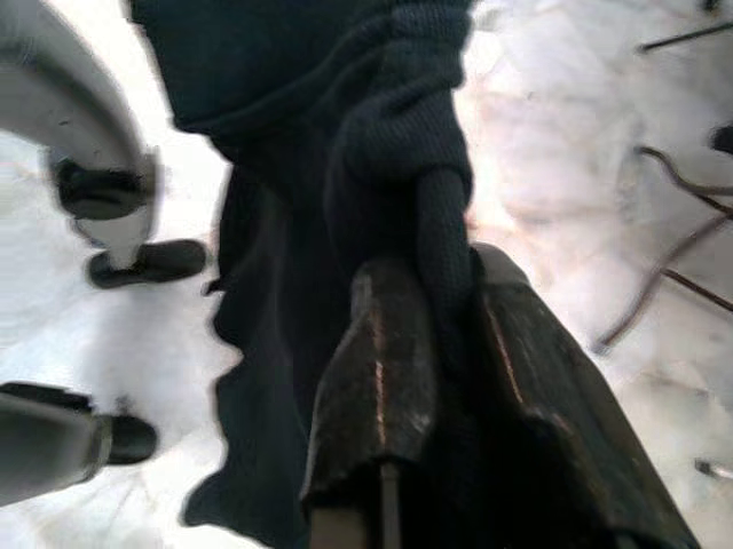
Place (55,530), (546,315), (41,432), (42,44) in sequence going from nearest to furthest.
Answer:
1. (546,315)
2. (42,44)
3. (41,432)
4. (55,530)

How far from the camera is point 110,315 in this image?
0.69 meters

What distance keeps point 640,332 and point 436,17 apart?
110.3 centimetres

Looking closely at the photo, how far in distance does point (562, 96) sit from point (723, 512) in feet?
3.18

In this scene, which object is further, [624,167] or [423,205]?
[624,167]

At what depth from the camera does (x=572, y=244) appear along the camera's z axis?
1.01 metres

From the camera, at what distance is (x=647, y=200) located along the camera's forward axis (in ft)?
3.69

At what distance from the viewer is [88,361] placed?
66.1 cm

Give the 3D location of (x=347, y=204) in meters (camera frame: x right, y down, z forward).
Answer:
(-0.003, -0.012, 0.086)

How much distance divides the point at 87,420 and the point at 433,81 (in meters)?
0.43

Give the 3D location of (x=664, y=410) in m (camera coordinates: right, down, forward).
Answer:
(0.632, 0.291, 0.966)

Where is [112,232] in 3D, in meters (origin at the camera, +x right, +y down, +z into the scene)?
(-0.268, -0.041, 0.496)

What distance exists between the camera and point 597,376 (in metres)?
0.06

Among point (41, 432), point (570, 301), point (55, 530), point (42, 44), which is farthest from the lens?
point (570, 301)

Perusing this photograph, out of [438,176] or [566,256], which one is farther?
[566,256]

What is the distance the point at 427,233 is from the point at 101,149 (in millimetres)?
380

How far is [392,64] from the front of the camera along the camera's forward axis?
3.26 inches

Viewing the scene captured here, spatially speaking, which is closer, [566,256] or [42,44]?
[42,44]

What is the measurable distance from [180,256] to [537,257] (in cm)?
69.5

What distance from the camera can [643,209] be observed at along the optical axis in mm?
1108

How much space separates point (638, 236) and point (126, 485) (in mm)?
1129

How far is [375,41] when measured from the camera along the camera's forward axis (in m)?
0.09

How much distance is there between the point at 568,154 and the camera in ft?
3.54
